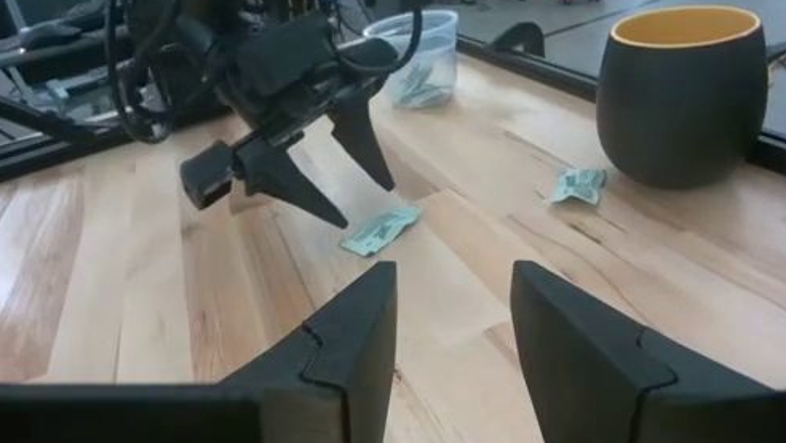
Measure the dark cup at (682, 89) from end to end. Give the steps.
Physical size ≈ 12.8 cm
Opposite edges: (682, 7), (682, 187)
Size in pixels = 187 - 7 = 180 px
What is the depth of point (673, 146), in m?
0.33
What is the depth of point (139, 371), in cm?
30.8
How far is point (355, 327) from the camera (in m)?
0.07
